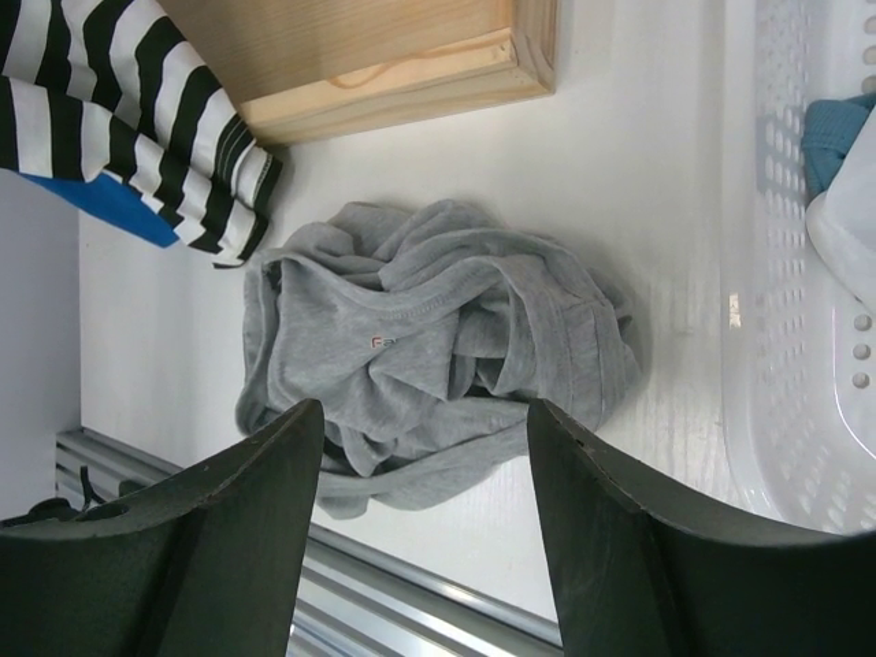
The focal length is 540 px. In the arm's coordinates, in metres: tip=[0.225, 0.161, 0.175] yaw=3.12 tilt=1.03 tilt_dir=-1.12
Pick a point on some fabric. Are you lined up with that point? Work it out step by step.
Fabric: at (430, 320)
Spot straight below the gripper: (580, 378)
Error right in the image: about -0.076 m
Error up in the image: about 0.026 m
Image right, in the arm's axes = (cos(yaw), sin(yaw)) = (cos(3.12), sin(3.12)) = (-1.000, 0.022)
Image up, in the arm's axes = (-sin(yaw), cos(yaw)) = (-0.022, -1.000)
Move = error right * image right + error up * image up = -0.076 * (-1.000, 0.022) + 0.026 * (-0.022, -1.000) = (0.075, -0.028) m
New position = tip + move = (0.225, 0.161) + (0.075, -0.028) = (0.300, 0.133) m
Distance to move = sqrt(0.075^2 + (-0.028)^2) = 0.080 m
Lined up (within 0.02 m)? 0.080 >= 0.02, so no
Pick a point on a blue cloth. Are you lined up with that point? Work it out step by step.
Blue cloth: at (835, 122)
Spot straight below the gripper: (580, 378)
Error right in the image: about 0.093 m
Error up in the image: about 0.102 m
Image right, in the arm's axes = (cos(yaw), sin(yaw)) = (cos(3.12), sin(3.12)) = (-1.000, 0.022)
Image up, in the arm's axes = (-sin(yaw), cos(yaw)) = (-0.022, -1.000)
Move = error right * image right + error up * image up = 0.093 * (-1.000, 0.022) + 0.102 * (-0.022, -1.000) = (-0.095, -0.100) m
New position = tip + move = (0.225, 0.161) + (-0.095, -0.100) = (0.130, 0.061) m
Distance to move = sqrt((-0.095)^2 + (-0.100)^2) = 0.138 m
Lined up (within 0.02 m)? 0.138 >= 0.02, so no
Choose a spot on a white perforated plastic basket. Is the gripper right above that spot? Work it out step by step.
White perforated plastic basket: at (798, 334)
Spot straight below the gripper: (580, 378)
Error right in the image: about 0.082 m
Error up in the image: about 0.021 m
Image right, in the arm's axes = (cos(yaw), sin(yaw)) = (cos(3.12), sin(3.12)) = (-1.000, 0.022)
Image up, in the arm's axes = (-sin(yaw), cos(yaw)) = (-0.022, -1.000)
Move = error right * image right + error up * image up = 0.082 * (-1.000, 0.022) + 0.021 * (-0.022, -1.000) = (-0.082, -0.019) m
New position = tip + move = (0.225, 0.161) + (-0.082, -0.019) = (0.143, 0.142) m
Distance to move = sqrt((-0.082)^2 + (-0.019)^2) = 0.084 m
Lined up (within 0.02 m)? 0.084 >= 0.02, so no
